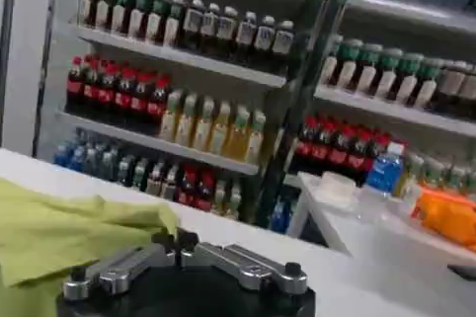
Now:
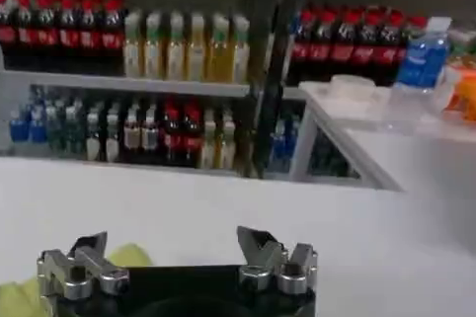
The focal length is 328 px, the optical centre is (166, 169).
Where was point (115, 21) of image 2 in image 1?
[160, 94]
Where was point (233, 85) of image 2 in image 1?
[245, 164]
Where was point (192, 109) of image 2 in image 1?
[207, 176]
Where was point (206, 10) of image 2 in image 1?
[233, 101]
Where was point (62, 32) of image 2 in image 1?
[118, 94]
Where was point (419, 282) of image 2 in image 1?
[337, 301]
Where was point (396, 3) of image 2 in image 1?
[389, 127]
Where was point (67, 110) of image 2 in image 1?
[104, 154]
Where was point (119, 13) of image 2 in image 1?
[165, 89]
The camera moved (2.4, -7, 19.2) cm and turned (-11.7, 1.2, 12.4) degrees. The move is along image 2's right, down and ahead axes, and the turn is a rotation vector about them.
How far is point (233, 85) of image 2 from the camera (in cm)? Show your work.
Same point in image 1: (245, 164)
Lens distortion: small
Corrected for the turn = (245, 164) rotated by (11.7, -1.2, -12.4) degrees = (230, 80)
Disparity in y = 80 - 85 = -5 px, too small to triangulate
Depth by eye ≈ 109.8 cm
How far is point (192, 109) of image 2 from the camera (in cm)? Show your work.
Same point in image 1: (207, 176)
Lens distortion: small
Corrected for the turn = (207, 176) rotated by (11.7, -1.2, -12.4) degrees = (194, 100)
Disparity in y = 100 - 109 = -9 px, too small to triangulate
Depth by eye ≈ 120.0 cm
